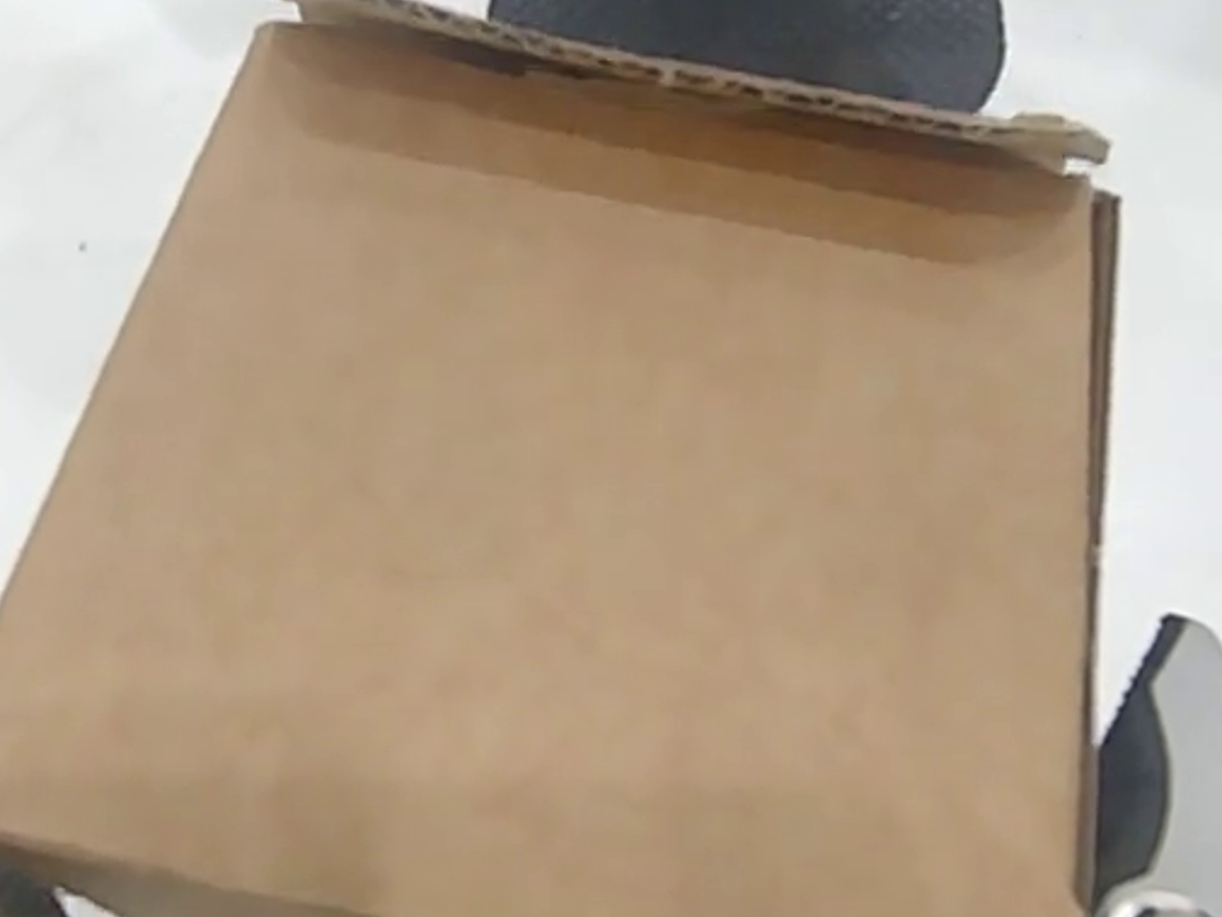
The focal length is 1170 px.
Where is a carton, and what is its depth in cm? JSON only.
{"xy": [581, 584], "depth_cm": 9.0}
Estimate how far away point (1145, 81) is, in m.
0.234
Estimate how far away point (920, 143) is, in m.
0.113
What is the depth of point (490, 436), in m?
0.096
